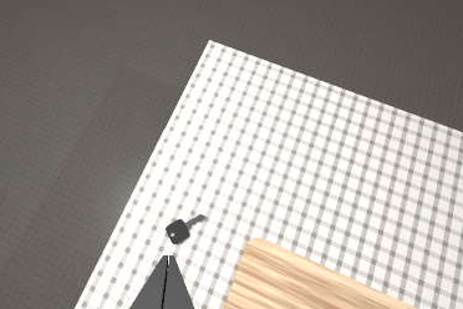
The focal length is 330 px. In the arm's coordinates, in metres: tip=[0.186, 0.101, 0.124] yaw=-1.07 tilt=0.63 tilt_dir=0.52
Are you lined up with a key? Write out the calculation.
Key: pixel (182, 228)
Where the gripper would land if lowered vertically: (182, 253)
Error right in the image ≈ 0.000 m
Error up in the image ≈ 0.025 m
Image right, in the arm's axes = (cos(yaw), sin(yaw)) = (cos(-1.07), sin(-1.07)) = (0.480, -0.877)
Image up, in the arm's axes = (-sin(yaw), cos(yaw)) = (0.877, 0.480)
Move = error right × image right + error up × image up = 0.000 × (0.480, -0.877) + 0.025 × (0.877, 0.480) = (0.022, 0.012) m
Target = tip + move = (0.186, 0.101) + (0.022, 0.012) = (0.208, 0.113) m
Length of the move = √(0.022² + 0.012²) = 0.025 m
Lined up (within 0.02 m)? 0.025 ≥ 0.02, so no
